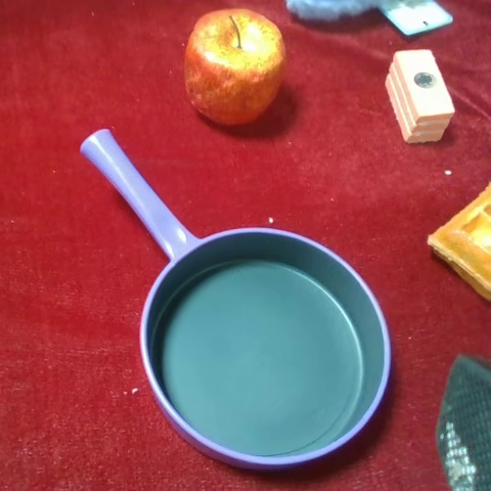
> Which way, up or down in its own camera frame, should the end effector shift to point directly at the apple? Reply in plain English.
Go up.
> Operator question: is the apple to the gripper's left in this view? True or false?
False.
> What's the distance from my viewpoint to the apple? Reply in plain English.
Roughly 42.9 centimetres.
